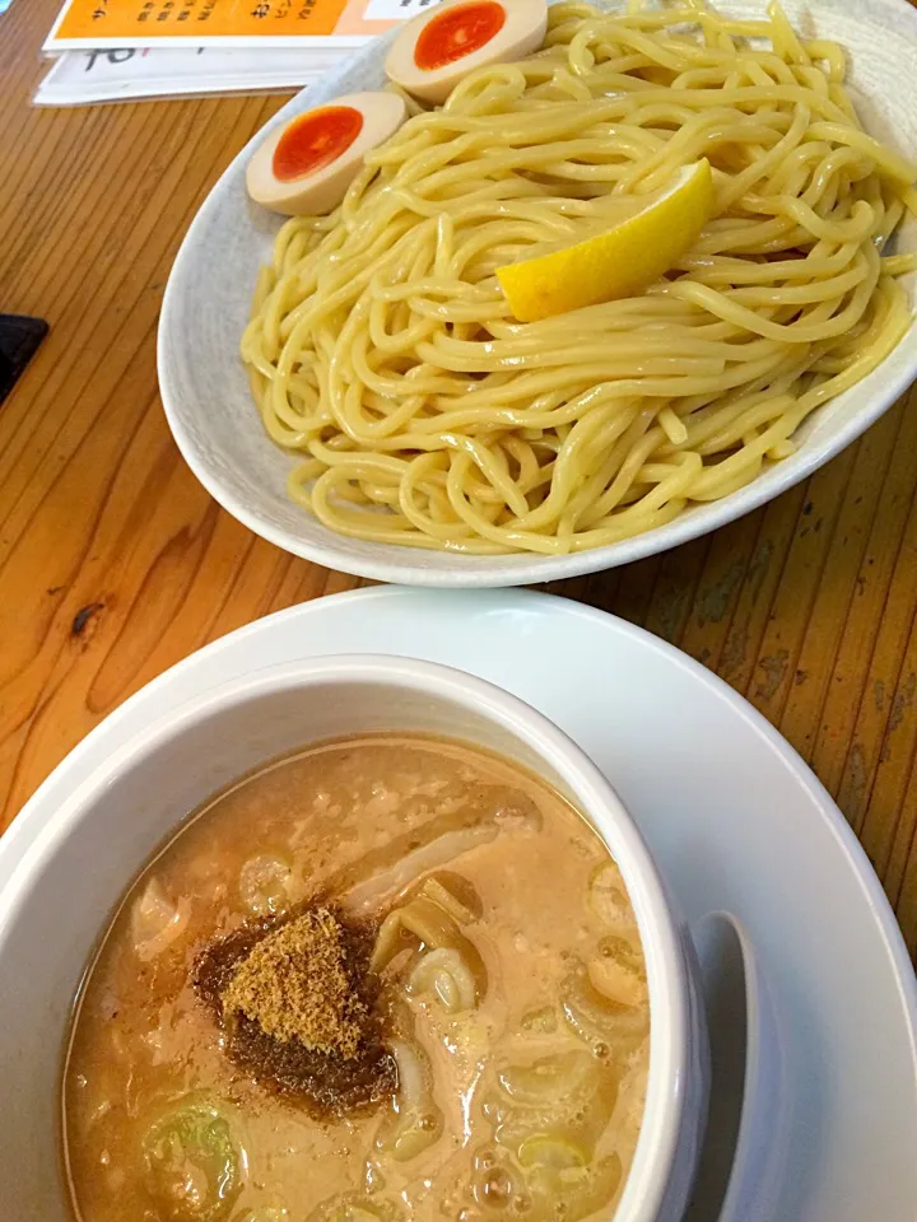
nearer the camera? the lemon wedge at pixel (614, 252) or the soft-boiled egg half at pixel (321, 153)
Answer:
the lemon wedge
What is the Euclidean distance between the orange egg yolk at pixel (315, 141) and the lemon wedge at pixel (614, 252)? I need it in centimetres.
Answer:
~13.0 cm
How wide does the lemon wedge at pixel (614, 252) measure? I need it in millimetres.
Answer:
~18 mm
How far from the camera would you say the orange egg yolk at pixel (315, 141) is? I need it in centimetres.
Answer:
~47.7 cm
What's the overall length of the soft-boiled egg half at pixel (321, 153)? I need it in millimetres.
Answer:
~57 mm
